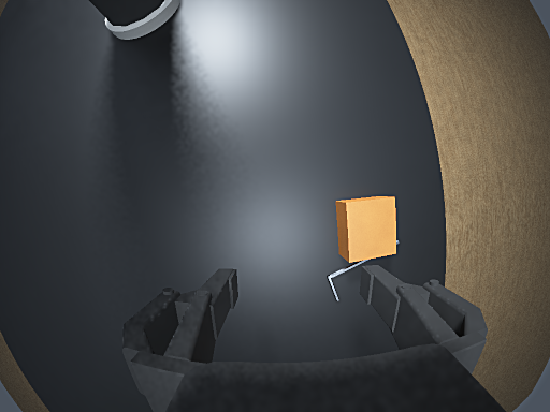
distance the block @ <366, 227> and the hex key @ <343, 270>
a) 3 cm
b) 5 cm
b
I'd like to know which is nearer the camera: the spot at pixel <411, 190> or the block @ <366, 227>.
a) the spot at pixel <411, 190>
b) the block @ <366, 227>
b
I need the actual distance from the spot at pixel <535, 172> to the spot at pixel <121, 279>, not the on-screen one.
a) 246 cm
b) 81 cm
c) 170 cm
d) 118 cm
a
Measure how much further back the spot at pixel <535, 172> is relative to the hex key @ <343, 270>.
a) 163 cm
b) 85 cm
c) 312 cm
b
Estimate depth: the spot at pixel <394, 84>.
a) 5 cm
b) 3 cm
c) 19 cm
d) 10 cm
c
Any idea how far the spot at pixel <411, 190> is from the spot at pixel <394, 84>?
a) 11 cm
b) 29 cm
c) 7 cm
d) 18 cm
a
